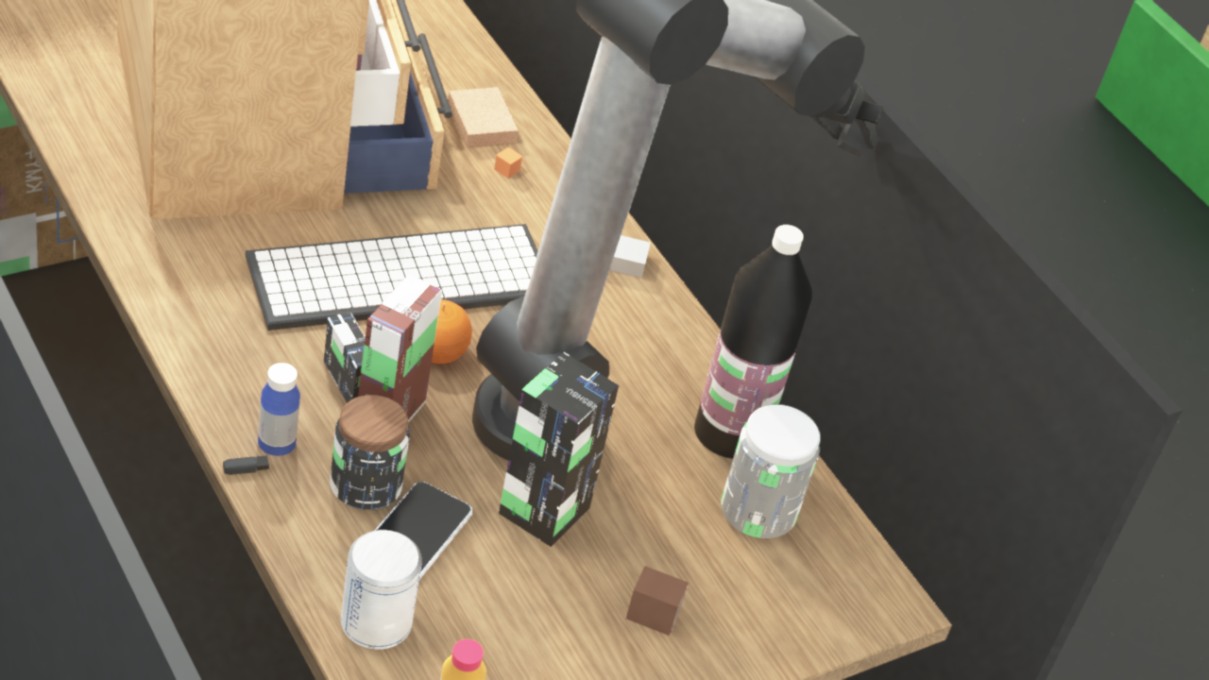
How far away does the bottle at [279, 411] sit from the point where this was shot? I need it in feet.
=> That's 7.5ft.
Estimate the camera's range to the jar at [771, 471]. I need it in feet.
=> Its depth is about 7.5ft.
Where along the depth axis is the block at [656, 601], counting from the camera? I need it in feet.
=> 7.3ft.
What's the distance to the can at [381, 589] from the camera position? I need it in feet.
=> Looks like 6.9ft.
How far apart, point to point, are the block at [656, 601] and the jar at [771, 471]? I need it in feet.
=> approx 0.6ft
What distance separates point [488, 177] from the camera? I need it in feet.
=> About 9.0ft from the camera.
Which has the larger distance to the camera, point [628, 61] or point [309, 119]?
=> Point [309, 119], I'd say.
